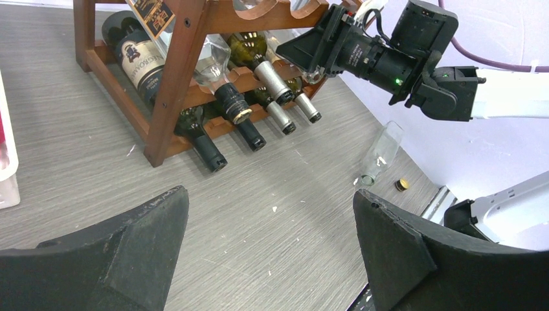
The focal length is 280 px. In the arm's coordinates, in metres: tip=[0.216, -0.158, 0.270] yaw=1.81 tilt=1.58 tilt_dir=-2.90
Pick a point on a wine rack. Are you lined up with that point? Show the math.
Wine rack: at (206, 16)
Where the gripper would land if lowered vertically: (173, 301)
Error right in the picture ≈ -0.060 m, ignoring height (the point only appears right of the landing spot because of the viewpoint)
Error up in the picture ≈ 0.171 m
Picture right, in the arm's axes = (cos(yaw), sin(yaw)) = (cos(1.81), sin(1.81)) = (-0.237, 0.972)
Picture up, in the arm's axes = (-sin(yaw), cos(yaw)) = (-0.972, -0.237)
Move = error right × picture right + error up × picture up = -0.060 × (-0.237, 0.972) + 0.171 × (-0.972, -0.237) = (-0.152, -0.099) m
Goal = tip + move = (0.216, -0.158) + (-0.152, -0.099) = (0.064, -0.257) m
Length of the move = √((-0.152)² + (-0.099)²) = 0.181 m
Lined up (within 0.02 m)? 0.181 ≥ 0.02, so no
